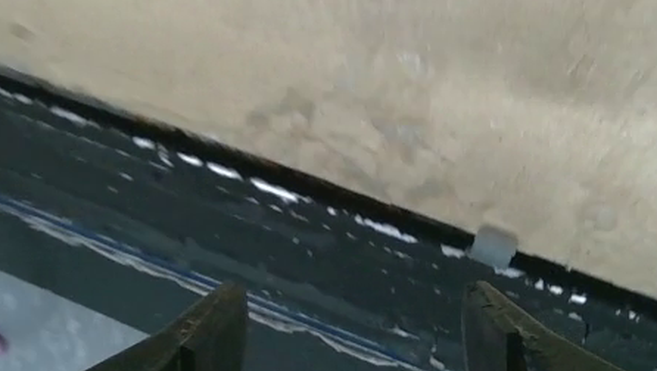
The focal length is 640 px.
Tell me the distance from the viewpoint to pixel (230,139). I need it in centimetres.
Maybe 24.4 cm.

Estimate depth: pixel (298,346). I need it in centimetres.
Its depth is about 28.0 cm.

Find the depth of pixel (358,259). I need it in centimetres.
The depth is 24.6 cm.

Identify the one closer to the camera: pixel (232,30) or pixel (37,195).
The closer one is pixel (232,30).

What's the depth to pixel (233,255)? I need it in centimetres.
About 27.1 cm.

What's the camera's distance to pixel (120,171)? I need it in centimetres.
27.1 cm from the camera.

